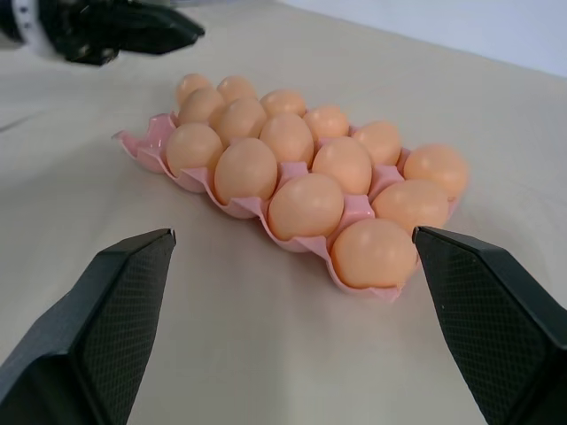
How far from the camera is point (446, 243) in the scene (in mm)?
86

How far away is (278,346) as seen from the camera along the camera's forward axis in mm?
177

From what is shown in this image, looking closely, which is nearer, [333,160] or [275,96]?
[333,160]

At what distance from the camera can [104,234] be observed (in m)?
0.23

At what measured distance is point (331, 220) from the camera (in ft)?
0.64

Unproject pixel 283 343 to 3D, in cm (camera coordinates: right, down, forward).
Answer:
(0.2, 6.7, 17.8)

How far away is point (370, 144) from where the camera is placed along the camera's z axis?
0.821 ft

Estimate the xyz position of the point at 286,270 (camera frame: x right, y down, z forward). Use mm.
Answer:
(5, 36, 215)

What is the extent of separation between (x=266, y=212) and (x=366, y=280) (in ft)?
0.24

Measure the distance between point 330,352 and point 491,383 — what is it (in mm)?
116

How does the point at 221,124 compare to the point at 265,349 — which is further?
the point at 221,124

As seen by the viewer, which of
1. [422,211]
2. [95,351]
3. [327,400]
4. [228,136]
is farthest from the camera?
[228,136]

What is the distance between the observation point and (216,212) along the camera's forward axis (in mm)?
249

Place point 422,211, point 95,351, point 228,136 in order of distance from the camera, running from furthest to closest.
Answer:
point 228,136 → point 422,211 → point 95,351

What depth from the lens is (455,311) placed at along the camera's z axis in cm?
8.1

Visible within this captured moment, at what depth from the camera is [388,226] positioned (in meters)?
0.18

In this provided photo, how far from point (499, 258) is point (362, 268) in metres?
0.10

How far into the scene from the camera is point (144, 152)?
9.67 inches

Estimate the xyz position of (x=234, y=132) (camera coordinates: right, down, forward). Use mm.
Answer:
(-32, -58, 255)

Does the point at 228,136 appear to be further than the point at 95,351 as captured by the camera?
Yes

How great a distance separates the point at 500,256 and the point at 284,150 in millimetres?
178

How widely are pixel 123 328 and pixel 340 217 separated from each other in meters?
0.15
